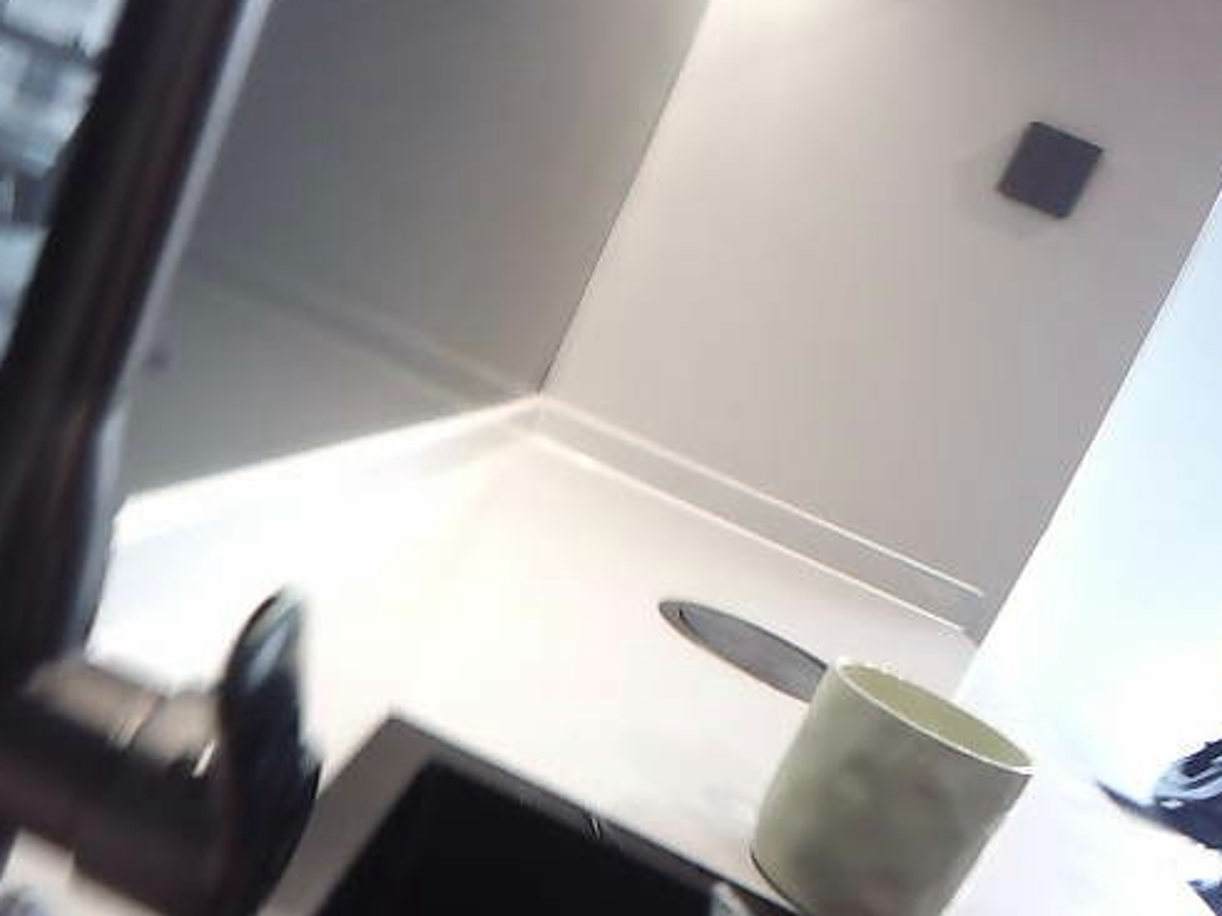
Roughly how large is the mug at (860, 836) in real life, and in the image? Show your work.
True size ~ 11.2 cm
Endpoints: (814, 913), (942, 700)
Apparent size = sqrt((942 - 814)**2 + (913 - 700)**2) = 249 px
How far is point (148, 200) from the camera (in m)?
0.201
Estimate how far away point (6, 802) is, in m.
0.206
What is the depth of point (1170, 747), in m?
3.145
